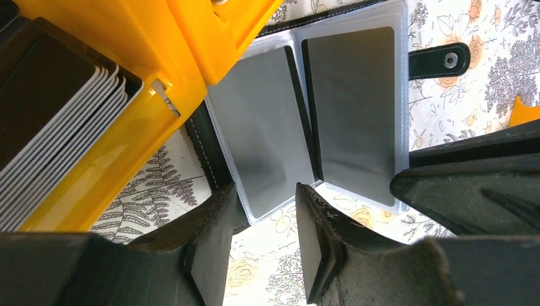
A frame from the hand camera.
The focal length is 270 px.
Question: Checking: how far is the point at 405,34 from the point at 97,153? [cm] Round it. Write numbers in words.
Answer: Twelve centimetres.

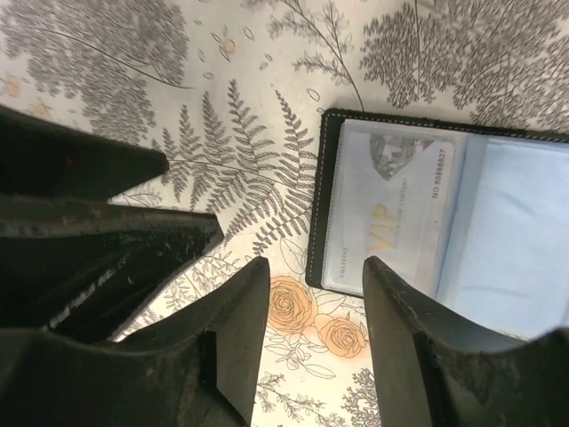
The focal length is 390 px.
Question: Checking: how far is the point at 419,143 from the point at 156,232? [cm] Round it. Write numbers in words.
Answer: Thirteen centimetres.

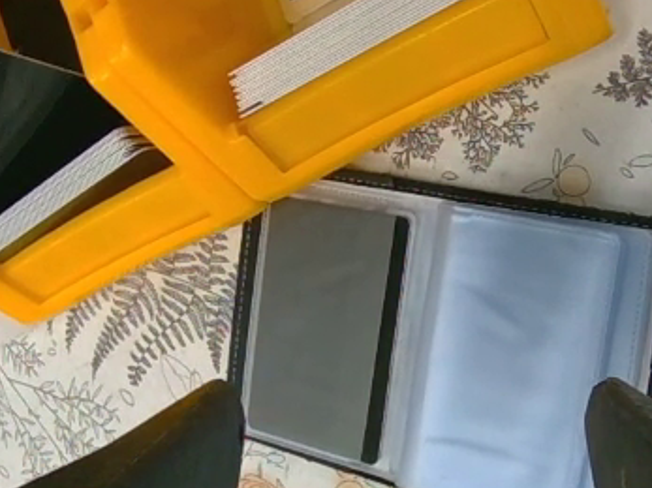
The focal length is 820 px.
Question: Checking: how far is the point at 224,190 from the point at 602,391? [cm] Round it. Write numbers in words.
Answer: Sixteen centimetres.

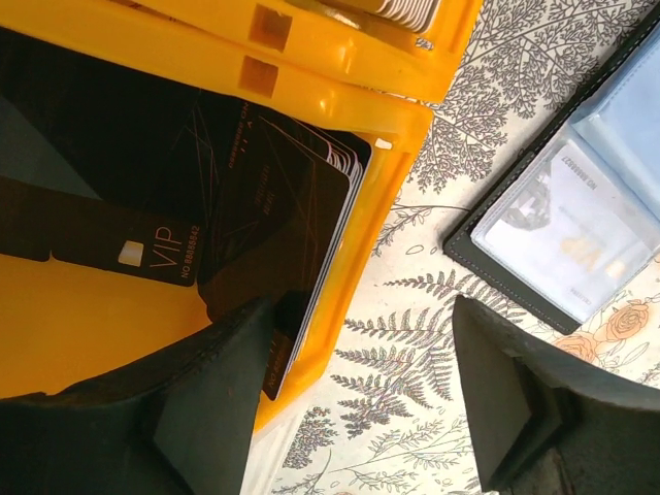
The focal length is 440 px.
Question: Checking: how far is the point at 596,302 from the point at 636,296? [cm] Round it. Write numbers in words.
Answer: Three centimetres.

